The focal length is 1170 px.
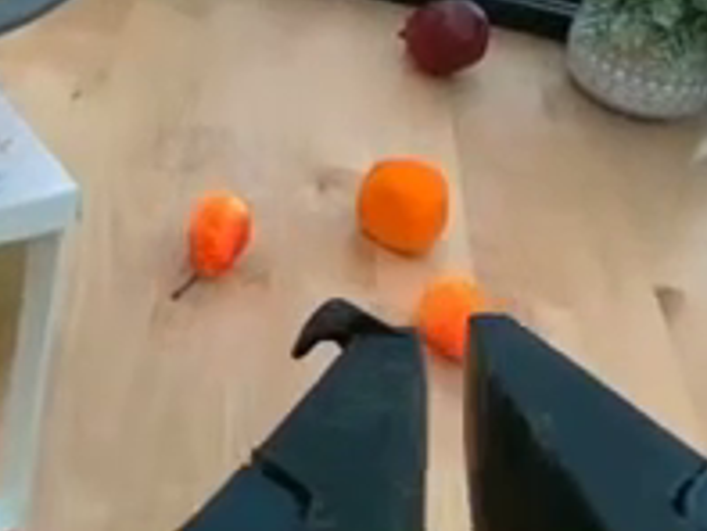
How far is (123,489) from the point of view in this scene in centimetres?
39.7

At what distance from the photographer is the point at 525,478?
8.4 cm

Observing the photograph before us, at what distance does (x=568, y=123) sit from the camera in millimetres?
681

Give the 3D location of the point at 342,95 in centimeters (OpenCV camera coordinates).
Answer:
(-0.6, -9.5, 64.0)

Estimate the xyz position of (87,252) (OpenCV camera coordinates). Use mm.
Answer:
(-111, -6, 485)

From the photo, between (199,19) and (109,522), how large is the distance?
360 millimetres

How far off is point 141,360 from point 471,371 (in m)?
0.359

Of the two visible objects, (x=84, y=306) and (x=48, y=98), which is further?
(x=48, y=98)

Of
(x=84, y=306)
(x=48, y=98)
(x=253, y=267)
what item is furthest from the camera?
(x=48, y=98)

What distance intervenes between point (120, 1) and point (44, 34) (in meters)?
0.062

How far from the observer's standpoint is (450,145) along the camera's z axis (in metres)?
0.629

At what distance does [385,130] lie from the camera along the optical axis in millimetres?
621

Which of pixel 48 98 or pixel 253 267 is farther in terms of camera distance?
pixel 48 98

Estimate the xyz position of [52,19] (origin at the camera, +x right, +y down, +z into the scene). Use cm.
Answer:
(-16.5, -13.4, 62.1)

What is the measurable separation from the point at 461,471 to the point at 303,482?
380 mm

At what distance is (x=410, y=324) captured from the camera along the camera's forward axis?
1.645ft

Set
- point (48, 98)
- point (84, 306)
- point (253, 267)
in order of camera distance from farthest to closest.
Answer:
point (48, 98), point (253, 267), point (84, 306)

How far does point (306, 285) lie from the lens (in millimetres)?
505

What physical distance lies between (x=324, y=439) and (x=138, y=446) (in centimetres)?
34.6

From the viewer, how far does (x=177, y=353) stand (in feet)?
1.488

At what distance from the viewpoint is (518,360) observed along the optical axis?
9.5cm
